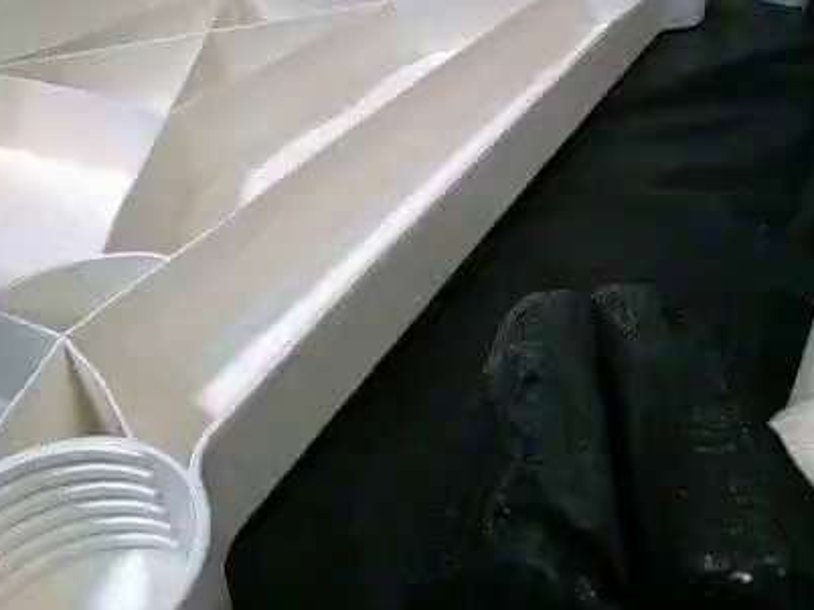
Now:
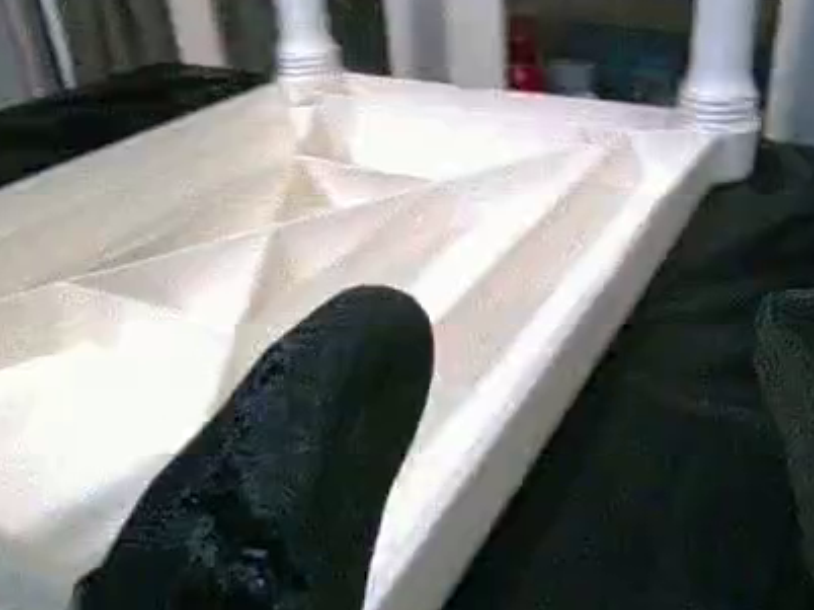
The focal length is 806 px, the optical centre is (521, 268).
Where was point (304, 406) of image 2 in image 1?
on the gripper
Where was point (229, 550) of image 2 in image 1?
on the gripper
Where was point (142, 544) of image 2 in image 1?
on the gripper
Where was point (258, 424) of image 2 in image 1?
on the gripper
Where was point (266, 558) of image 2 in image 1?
on the gripper
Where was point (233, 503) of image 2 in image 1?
on the gripper
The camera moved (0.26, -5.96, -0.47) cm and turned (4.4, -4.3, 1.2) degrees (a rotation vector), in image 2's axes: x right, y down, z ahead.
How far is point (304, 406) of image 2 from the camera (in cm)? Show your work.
Match in image 1: it moves with the camera, so can't triangulate
Depth by eye ≈ 7.7 cm
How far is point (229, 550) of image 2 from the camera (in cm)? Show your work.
Match in image 1: it moves with the camera, so can't triangulate
Depth by eye ≈ 6.2 cm
